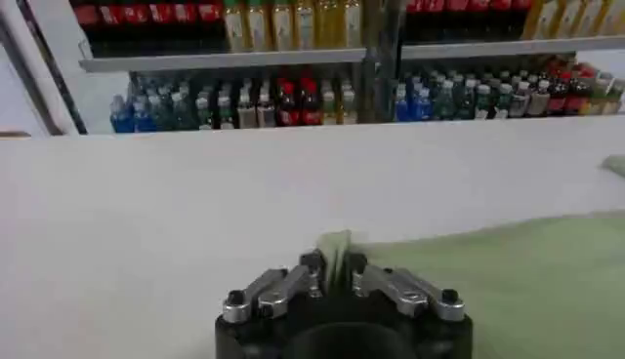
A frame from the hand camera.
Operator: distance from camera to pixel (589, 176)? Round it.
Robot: Pixel (589, 176) sits about 32 centimeters away.
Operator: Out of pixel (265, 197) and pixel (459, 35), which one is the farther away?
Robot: pixel (459, 35)
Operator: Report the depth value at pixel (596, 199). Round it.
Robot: Pixel (596, 199) sits about 29 centimeters away.
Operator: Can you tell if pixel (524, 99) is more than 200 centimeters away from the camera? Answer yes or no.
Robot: No.
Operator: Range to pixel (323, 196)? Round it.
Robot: I'd estimate 28 centimeters.
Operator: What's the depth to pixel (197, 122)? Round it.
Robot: About 111 centimeters.
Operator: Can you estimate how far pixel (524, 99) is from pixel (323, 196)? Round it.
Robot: Straight line: 118 centimeters.
